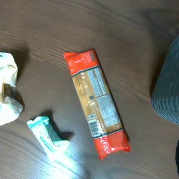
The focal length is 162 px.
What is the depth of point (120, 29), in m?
0.49
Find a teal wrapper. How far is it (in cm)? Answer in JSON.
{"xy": [46, 137], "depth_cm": 42.2}
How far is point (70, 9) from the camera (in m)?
0.51
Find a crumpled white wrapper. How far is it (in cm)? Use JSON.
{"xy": [1, 89], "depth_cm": 45.0}
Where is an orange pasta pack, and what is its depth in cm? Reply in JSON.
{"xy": [97, 101], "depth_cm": 43.4}
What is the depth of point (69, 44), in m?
0.50
